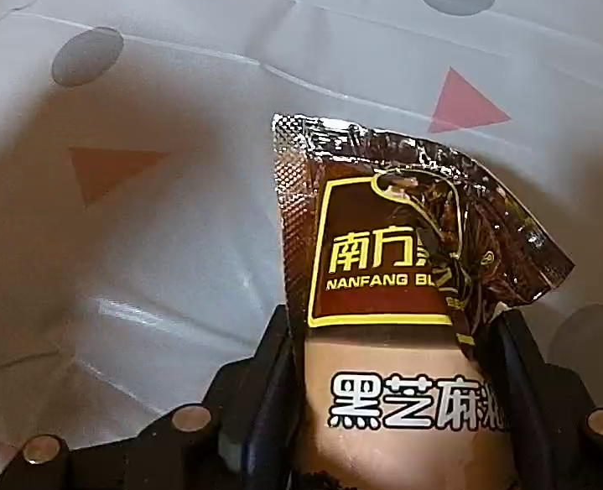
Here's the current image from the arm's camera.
what's the gap in depth from the brown sesame packet at pixel (407, 357) to the spot at pixel (148, 293)
Tell me briefly. I'd say 4.0 centimeters.
Tell me the depth offset from the spot at pixel (170, 276) to the patterned cloth at pixel (566, 22). Tell me briefly. 2.4 centimeters behind.
Tell me: the spot at pixel (312, 435) or the spot at pixel (248, 252), which is nearer the camera? Tell me briefly. I'd say the spot at pixel (312, 435).
Estimate the real-world distance between the brown sesame packet at pixel (407, 357) and the patterned cloth at pixel (566, 22). Tell me briefly. Roughly 14.3 centimeters.
does the spot at pixel (179, 453) sit closer to the lens than the spot at pixel (397, 312) does Yes.
Is the separation between the spot at pixel (334, 414) and the camera under 5.6 centimeters? No.
